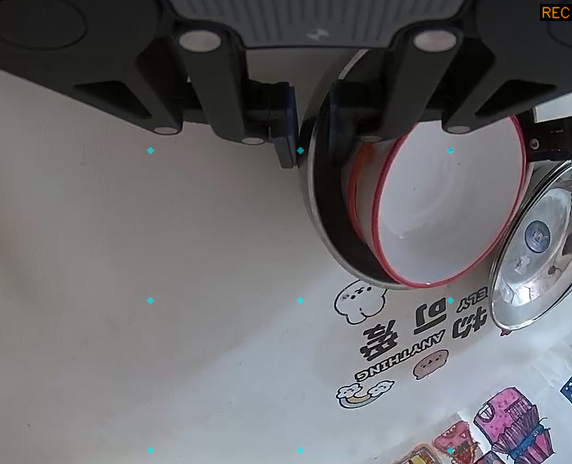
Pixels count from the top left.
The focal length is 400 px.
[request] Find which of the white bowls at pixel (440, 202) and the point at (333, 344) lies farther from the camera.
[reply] point at (333, 344)
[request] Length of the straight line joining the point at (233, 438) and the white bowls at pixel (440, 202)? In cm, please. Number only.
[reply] 26.8
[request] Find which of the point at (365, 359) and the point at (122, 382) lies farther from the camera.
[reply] point at (365, 359)
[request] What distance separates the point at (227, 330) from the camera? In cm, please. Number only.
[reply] 25.0
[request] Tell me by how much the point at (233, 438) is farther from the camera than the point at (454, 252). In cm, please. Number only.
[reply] 15.1
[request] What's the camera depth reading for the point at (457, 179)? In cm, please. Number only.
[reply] 16.3
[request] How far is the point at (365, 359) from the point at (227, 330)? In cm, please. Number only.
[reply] 12.5
